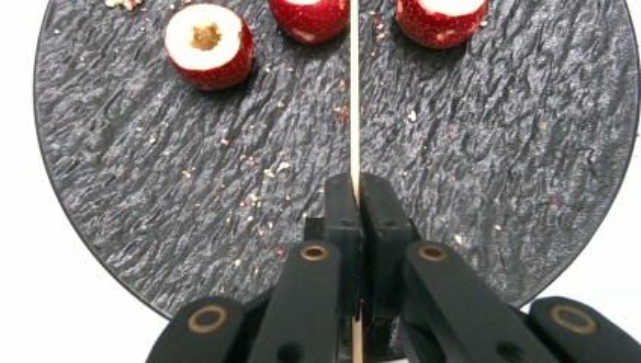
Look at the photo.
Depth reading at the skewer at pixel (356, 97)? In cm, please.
12.5 cm.
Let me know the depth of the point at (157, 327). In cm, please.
11.9 cm.
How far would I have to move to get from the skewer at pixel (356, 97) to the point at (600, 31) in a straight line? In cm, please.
8.9 cm.
